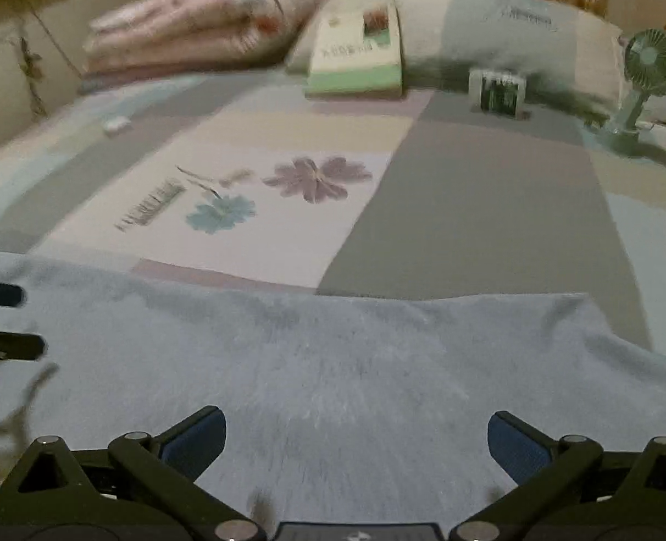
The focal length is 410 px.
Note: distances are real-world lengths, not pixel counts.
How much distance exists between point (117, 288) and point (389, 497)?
0.258m

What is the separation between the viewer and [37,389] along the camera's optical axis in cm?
23.0

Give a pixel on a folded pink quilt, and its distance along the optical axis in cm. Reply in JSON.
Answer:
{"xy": [207, 22], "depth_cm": 89.1}

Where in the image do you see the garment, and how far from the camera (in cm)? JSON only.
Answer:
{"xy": [372, 357], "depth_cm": 22.7}

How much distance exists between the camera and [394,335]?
9.31 inches

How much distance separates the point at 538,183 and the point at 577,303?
8.16 inches

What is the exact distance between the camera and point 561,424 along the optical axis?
177 mm

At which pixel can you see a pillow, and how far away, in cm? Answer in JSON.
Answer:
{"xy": [510, 33], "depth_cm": 58.4}

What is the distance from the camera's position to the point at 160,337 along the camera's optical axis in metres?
0.257

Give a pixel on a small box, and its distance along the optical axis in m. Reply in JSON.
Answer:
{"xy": [499, 90], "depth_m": 0.533}

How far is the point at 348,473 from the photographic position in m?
0.177

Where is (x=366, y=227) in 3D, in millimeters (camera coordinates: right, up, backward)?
(28, 37, -346)

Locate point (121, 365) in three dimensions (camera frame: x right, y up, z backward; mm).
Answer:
(-142, -59, -242)

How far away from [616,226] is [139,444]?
1.345ft

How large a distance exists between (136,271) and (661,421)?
0.405 meters

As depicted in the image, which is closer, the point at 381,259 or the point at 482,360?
the point at 482,360

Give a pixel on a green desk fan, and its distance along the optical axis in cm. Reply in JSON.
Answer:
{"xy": [642, 88], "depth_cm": 40.6}

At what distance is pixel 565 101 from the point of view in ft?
1.835

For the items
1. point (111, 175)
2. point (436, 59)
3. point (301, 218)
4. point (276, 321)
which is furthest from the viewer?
point (436, 59)

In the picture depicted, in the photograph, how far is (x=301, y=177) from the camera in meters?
0.434

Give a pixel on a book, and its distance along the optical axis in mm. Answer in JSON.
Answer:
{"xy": [359, 58], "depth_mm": 659}

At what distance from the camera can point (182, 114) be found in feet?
2.285

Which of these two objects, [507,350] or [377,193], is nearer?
[507,350]
